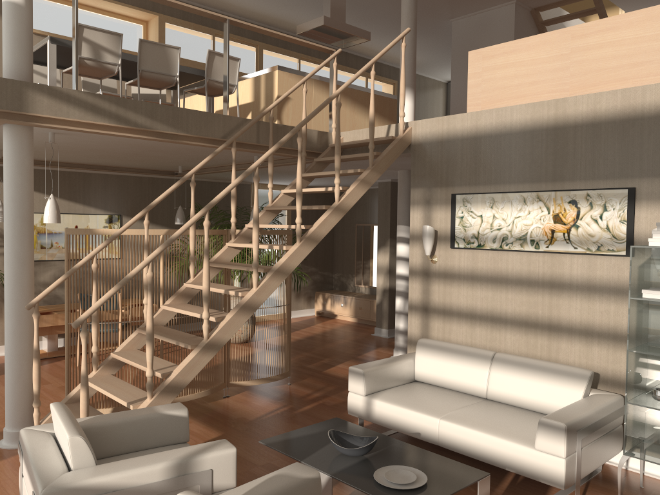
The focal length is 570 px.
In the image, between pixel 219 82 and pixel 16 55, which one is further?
pixel 219 82

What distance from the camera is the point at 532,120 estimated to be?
4.56 m

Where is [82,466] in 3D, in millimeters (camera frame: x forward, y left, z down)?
(2623, 1137, 1007)

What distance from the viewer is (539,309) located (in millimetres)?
4551

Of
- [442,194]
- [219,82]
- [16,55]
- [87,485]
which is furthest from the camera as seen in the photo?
[219,82]

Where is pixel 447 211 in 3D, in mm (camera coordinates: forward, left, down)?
(5171, -1064, -324)

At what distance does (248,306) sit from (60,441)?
166cm

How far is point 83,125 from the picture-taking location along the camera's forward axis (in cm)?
446

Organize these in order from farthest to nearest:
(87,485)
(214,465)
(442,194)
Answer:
(442,194), (214,465), (87,485)

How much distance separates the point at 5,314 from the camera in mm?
4274

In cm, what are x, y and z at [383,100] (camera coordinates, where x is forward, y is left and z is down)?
(826, -78, -213)

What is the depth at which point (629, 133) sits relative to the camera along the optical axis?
404 centimetres

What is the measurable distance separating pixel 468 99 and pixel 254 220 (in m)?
2.36

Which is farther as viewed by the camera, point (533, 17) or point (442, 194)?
point (533, 17)

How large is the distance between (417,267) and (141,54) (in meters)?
3.42

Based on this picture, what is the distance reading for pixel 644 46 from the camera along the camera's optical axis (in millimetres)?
4139

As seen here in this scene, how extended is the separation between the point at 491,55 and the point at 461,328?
7.97 feet

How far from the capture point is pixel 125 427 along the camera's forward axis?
3.25 meters

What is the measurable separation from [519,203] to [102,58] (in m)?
4.03

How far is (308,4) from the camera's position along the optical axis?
29.0 ft

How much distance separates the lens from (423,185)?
5362mm

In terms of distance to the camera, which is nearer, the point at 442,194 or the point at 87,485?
the point at 87,485

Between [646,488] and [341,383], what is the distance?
10.2 ft
